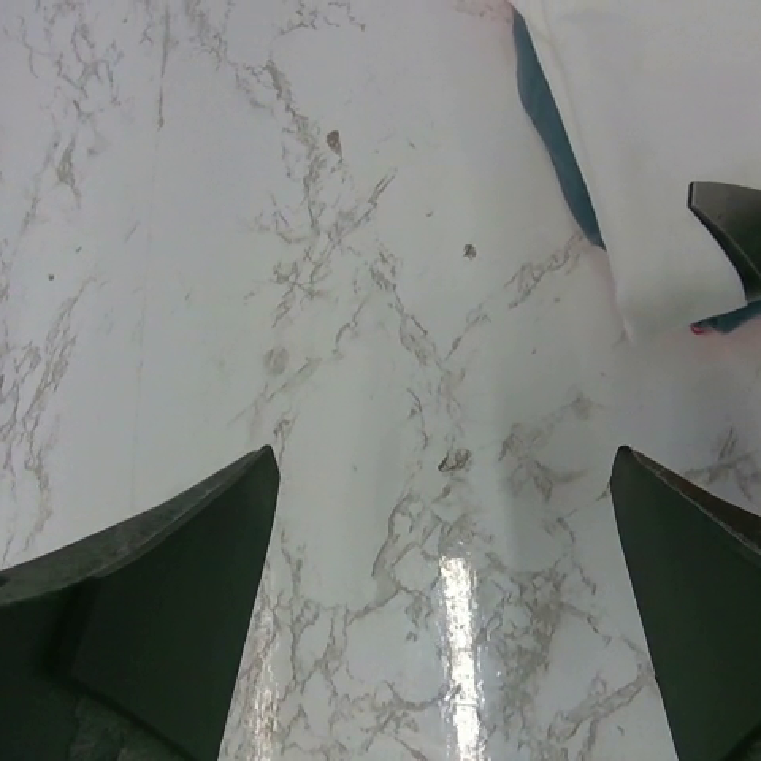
Is it a move to the right to line the TCP up with the white shirt seen at x=707, y=111? yes
How far should I advance the hand so its fingertips are level with the white shirt seen at x=707, y=111? 5.1 cm
